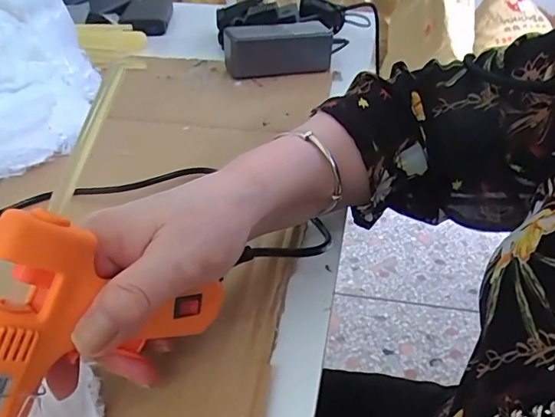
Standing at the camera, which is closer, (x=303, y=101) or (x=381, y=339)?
(x=303, y=101)

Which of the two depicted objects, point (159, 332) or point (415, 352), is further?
point (415, 352)

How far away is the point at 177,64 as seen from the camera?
2.115 feet

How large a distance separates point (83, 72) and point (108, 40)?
186mm

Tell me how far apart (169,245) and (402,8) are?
2.762 m

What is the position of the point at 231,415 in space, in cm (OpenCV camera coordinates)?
(-2.2, 10.0, 23.1)

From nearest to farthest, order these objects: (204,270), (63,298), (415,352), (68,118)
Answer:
(63,298) < (204,270) < (68,118) < (415,352)

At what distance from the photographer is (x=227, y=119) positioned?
504mm

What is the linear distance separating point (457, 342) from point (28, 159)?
1156 millimetres

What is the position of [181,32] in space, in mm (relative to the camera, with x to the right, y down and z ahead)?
(-163, -298, 811)

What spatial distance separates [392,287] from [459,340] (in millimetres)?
241

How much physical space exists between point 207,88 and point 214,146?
137mm

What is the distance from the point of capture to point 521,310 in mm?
239

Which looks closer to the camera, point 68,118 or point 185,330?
point 185,330

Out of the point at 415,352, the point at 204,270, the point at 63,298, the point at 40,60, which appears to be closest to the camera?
the point at 63,298

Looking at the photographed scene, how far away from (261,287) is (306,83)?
364 millimetres

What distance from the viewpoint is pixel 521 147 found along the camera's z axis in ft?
0.949

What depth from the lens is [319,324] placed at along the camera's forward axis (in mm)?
286

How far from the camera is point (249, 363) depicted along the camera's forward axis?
0.257m

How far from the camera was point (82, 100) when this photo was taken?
49.5 cm

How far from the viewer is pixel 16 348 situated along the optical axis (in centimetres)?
18.0

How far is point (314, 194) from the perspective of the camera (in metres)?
0.298

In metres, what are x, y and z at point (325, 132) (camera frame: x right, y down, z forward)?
(0.032, -0.050, 0.316)
